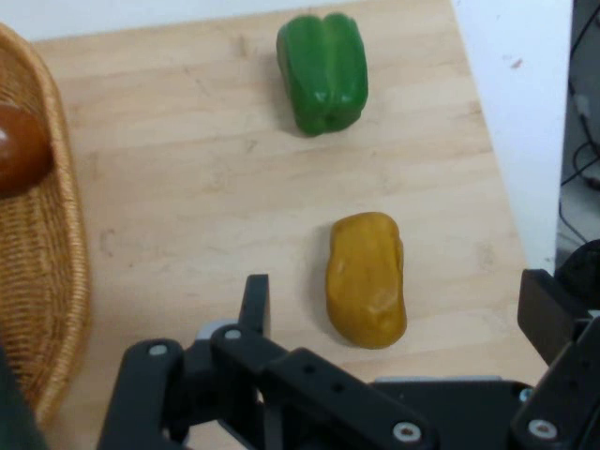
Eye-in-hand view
Q1. What's the biggest dimension of the yellow pepper at column 366, row 299?
A1. Maybe 8.9 cm.

Q2. How wide does the hand have to open to take the yellow pepper at column 366, row 299?
A2. Roughly 4.9 cm.

Q3. When you look at this photo, can you tell me which of the two, the wooden cutting board or the yellow pepper at column 366, row 299, is positioned farther away from the camera that took it?
A3. Farther: the wooden cutting board

